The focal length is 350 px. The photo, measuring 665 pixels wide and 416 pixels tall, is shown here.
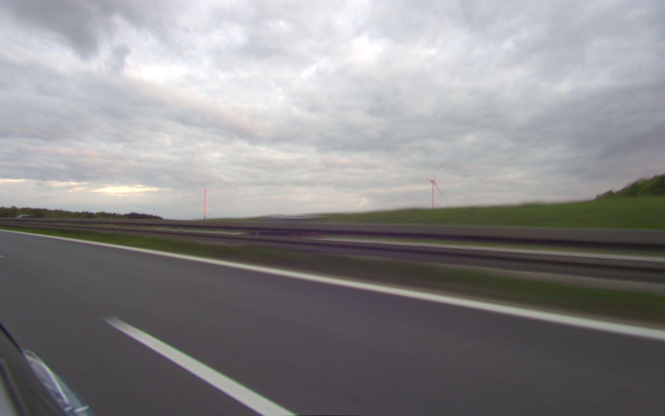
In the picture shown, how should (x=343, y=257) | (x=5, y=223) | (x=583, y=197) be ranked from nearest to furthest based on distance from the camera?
(x=343, y=257) < (x=583, y=197) < (x=5, y=223)

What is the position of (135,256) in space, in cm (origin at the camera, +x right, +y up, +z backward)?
(-660, -165, -1192)

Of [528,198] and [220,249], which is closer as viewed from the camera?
[220,249]

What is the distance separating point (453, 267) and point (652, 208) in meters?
18.5

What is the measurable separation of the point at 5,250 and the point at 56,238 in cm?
705

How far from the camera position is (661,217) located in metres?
17.8

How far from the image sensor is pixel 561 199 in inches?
952

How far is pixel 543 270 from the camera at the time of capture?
5506 millimetres

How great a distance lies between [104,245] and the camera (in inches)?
624

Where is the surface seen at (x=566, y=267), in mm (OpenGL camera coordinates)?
(3700, -907, -5353)

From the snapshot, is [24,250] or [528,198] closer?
[24,250]

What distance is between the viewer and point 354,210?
1431 inches

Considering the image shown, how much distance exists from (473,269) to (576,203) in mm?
20275

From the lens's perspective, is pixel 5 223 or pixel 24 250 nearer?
pixel 24 250

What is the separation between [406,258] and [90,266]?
8.72 metres

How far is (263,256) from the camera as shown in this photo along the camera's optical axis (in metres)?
11.5

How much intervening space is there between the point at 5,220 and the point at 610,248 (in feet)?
167

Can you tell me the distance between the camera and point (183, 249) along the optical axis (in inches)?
550

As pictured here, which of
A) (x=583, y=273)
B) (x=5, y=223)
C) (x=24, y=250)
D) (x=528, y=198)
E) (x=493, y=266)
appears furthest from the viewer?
(x=5, y=223)

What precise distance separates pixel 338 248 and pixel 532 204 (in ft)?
70.4

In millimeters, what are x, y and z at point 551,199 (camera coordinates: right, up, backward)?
(15902, 493, -24468)

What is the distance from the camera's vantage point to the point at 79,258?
455 inches

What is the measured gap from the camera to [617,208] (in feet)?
65.1
